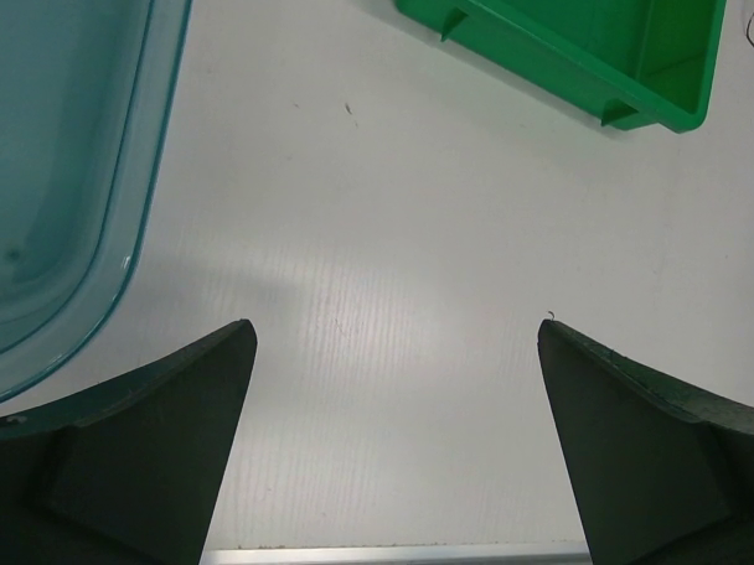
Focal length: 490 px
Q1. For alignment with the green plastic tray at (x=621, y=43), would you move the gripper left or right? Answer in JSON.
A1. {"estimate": "right"}

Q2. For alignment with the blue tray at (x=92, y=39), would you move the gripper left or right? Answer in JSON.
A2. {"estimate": "left"}

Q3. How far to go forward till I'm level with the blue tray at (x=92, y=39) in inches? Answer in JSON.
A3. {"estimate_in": 7.1}

